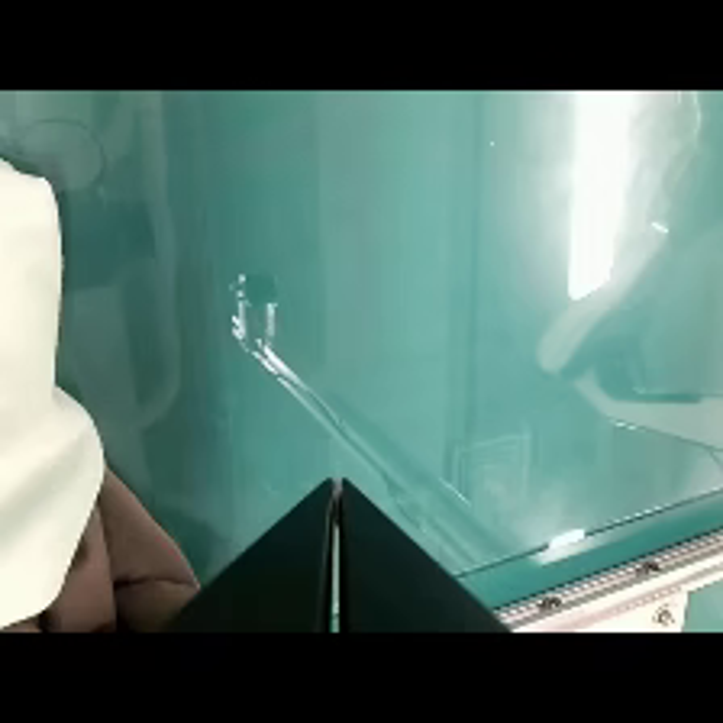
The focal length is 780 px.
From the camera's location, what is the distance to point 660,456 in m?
0.437

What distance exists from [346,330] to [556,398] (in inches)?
4.96

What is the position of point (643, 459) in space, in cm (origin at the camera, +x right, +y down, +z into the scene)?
(17.2, 4.8, 43.3)

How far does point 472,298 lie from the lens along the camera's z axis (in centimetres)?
35.3

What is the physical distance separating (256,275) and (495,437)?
0.152 m

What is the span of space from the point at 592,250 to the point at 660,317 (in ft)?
0.206

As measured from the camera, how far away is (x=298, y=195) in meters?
0.306

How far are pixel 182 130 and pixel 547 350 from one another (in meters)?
0.202

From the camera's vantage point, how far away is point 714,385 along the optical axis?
43.4 centimetres

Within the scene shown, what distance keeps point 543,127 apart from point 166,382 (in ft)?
0.641

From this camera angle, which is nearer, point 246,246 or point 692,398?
point 246,246

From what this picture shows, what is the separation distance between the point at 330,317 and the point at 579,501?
19.1 cm

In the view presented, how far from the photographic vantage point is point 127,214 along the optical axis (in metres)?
0.284

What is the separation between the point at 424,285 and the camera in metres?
0.342

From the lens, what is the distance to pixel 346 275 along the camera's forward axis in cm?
32.6

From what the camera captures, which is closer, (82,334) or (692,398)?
(82,334)

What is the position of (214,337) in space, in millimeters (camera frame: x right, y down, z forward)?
(-49, -15, 313)

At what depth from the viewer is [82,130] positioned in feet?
0.884

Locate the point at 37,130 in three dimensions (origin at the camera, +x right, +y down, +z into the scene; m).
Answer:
(-0.102, -0.083, 0.265)

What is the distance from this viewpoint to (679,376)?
1.381 feet
